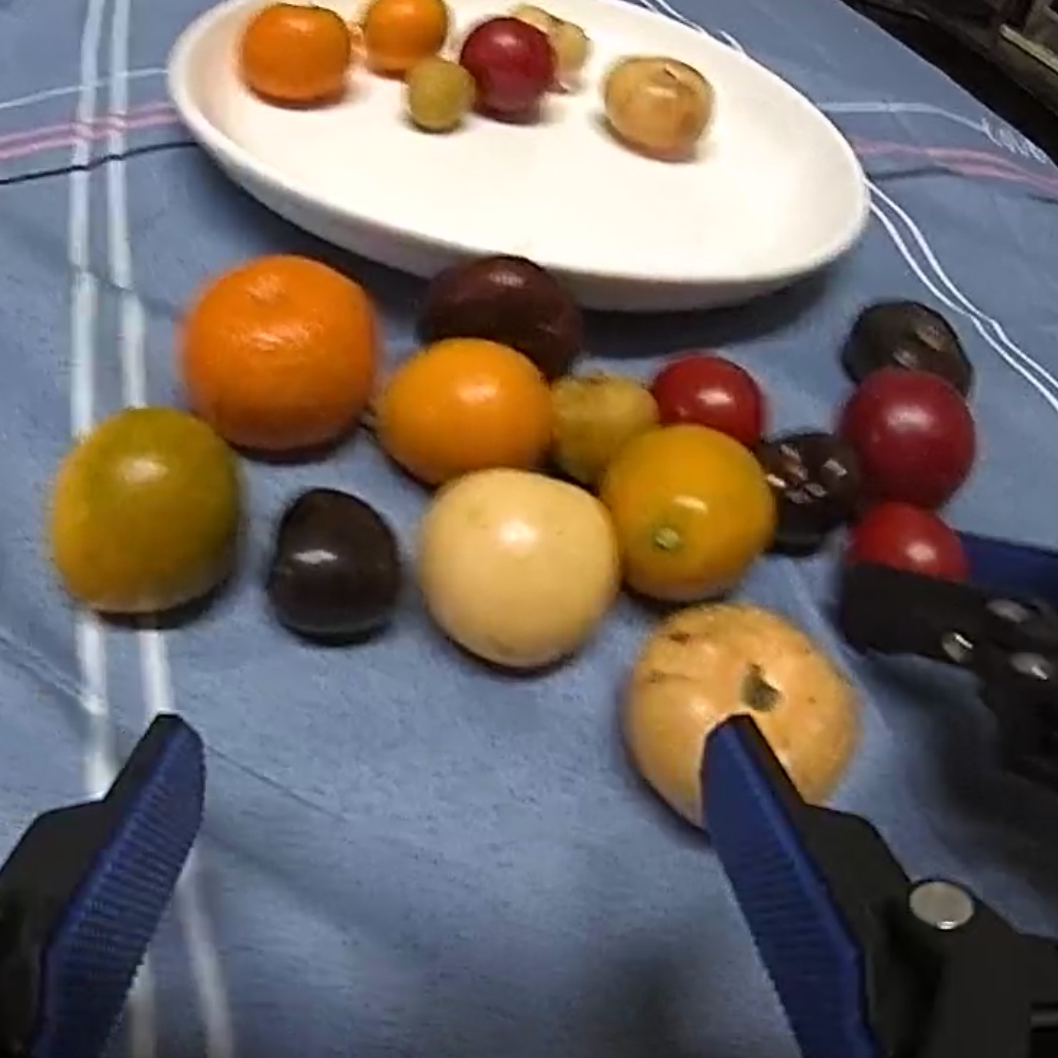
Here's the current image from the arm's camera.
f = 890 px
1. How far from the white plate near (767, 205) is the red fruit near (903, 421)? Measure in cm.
As the crow flies, the red fruit near (903, 421) to the white plate near (767, 205) is 14.7 centimeters.
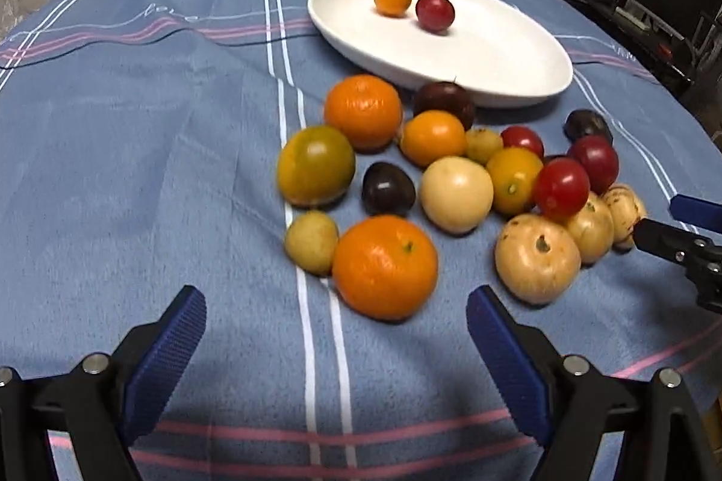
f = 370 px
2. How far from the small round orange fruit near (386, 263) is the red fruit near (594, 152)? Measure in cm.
As the crow flies, the red fruit near (594, 152) to the small round orange fruit near (386, 263) is 16.5 centimeters.
